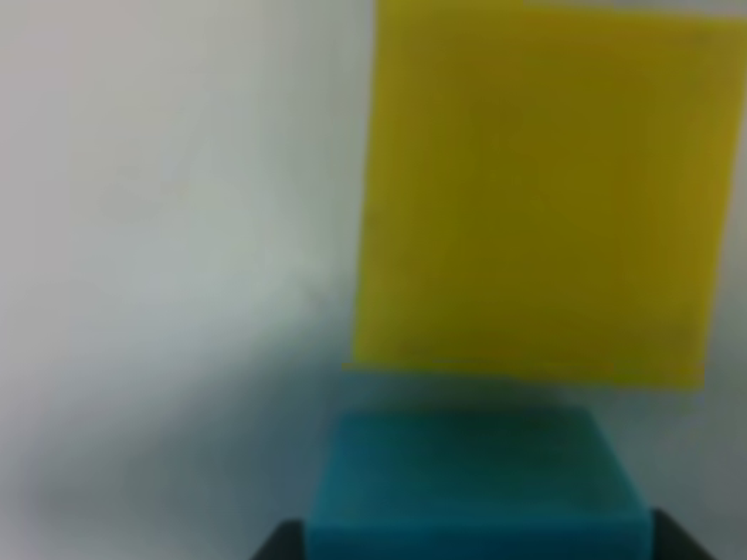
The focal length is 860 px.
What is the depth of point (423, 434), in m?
0.132
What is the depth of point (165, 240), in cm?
13.2
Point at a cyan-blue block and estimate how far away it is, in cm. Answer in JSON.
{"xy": [481, 542], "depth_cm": 10.7}
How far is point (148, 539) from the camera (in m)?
0.140
